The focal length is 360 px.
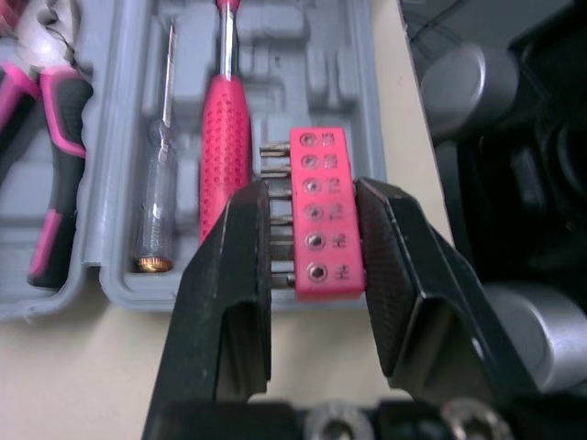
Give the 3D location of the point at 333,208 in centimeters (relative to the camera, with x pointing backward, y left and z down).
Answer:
(-8.8, -1.0, -0.2)

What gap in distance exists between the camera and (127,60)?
0.561 feet

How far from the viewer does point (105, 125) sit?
0.16 metres

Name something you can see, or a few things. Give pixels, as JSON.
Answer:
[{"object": "thin clear-handled screwdriver", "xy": [158, 197]}]

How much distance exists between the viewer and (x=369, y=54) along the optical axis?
0.651 ft

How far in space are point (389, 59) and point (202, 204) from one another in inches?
5.69

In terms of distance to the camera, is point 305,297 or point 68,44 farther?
point 68,44

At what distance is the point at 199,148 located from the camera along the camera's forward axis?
17.2cm

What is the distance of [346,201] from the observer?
8.9 cm

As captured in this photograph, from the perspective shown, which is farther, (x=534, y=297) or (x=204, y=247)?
(x=534, y=297)

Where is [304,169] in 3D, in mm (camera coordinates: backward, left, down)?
(-95, -3, -13)

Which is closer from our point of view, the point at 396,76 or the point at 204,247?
the point at 204,247

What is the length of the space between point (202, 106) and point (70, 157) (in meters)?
0.06

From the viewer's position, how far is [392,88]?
0.21 metres

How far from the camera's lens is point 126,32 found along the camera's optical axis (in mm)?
175

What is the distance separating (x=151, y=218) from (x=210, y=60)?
9.0cm

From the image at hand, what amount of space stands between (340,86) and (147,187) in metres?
0.11

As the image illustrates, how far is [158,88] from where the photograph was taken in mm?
182
